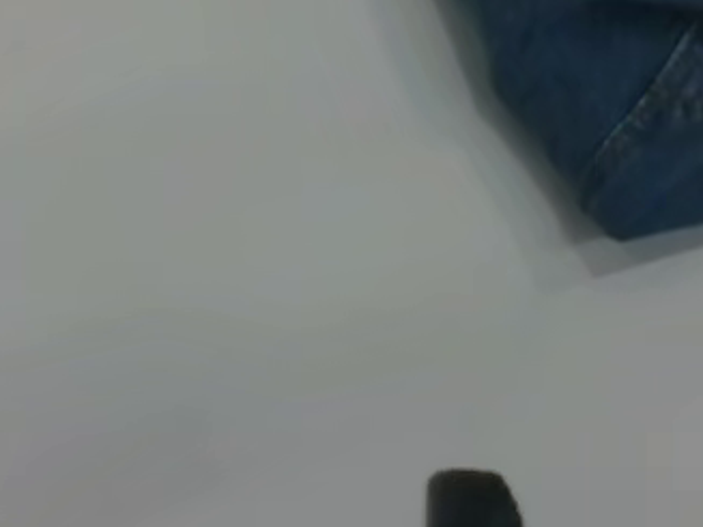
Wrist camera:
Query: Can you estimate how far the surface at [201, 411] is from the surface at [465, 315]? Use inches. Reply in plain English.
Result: Straight-line distance, the surface at [465, 315] to the surface at [201, 411]: 4 inches.
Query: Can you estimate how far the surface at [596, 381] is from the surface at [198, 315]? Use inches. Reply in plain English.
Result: Straight-line distance, the surface at [198, 315] to the surface at [596, 381]: 5 inches.
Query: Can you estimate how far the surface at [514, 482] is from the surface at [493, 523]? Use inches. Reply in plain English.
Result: Straight-line distance, the surface at [493, 523] to the surface at [514, 482]: 13 inches.
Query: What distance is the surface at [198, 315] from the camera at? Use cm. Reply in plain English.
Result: The surface at [198, 315] is at a depth of 45 centimeters.
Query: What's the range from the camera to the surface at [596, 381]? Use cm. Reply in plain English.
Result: The surface at [596, 381] appears at a camera distance of 45 centimeters.
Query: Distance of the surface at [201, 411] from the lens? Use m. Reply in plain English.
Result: Relative to the camera, the surface at [201, 411] sits at a depth of 0.43 meters.
